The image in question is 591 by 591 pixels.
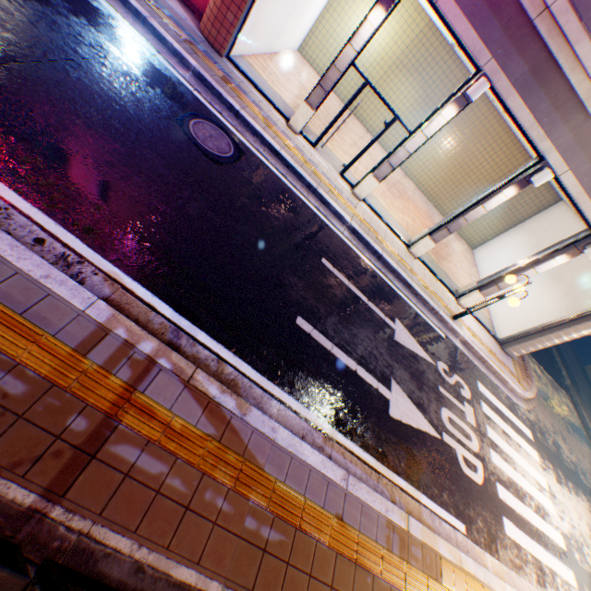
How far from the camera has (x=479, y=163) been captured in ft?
47.5

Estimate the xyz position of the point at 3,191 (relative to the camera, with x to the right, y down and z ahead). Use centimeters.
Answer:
(-343, -122, 347)

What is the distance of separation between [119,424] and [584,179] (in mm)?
11333

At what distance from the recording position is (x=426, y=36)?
12250 mm

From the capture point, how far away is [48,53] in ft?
15.9

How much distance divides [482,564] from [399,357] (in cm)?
404

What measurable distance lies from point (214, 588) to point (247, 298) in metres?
3.53

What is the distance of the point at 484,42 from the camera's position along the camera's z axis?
264 inches

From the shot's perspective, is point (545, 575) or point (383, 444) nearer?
point (383, 444)

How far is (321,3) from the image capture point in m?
11.9

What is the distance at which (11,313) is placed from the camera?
282 cm

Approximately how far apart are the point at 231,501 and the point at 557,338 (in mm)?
12787

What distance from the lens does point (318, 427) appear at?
15.5ft

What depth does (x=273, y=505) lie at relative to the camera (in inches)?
138

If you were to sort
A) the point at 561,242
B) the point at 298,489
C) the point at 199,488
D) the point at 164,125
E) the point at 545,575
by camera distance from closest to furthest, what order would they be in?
the point at 199,488 < the point at 298,489 < the point at 164,125 < the point at 545,575 < the point at 561,242

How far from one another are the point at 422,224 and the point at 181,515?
13585 millimetres

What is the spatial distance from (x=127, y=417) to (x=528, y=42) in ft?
33.8

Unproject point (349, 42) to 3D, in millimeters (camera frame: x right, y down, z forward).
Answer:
(1355, -6357, 7410)

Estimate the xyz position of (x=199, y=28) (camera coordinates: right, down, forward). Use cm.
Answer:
(-272, -762, 842)

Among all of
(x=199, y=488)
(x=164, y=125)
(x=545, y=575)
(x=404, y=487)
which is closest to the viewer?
(x=199, y=488)

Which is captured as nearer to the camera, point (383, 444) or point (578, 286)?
point (383, 444)

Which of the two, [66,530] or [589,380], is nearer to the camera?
[66,530]

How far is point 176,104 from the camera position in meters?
6.39
